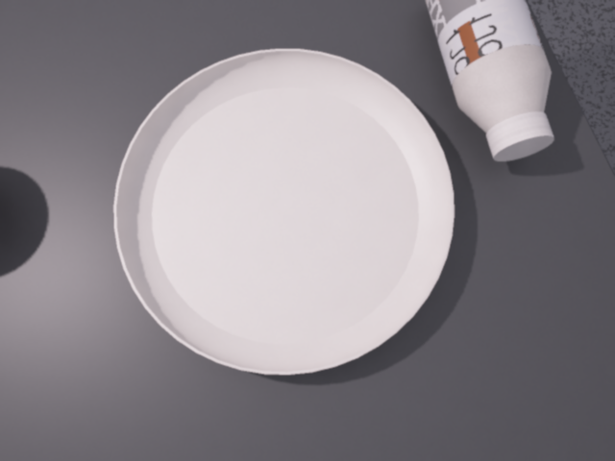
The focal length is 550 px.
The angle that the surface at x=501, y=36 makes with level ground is 10°.
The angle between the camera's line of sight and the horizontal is 76°.
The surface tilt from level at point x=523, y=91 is 26°.
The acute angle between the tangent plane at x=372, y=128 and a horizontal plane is 0°.
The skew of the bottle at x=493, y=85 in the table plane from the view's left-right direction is 78°.
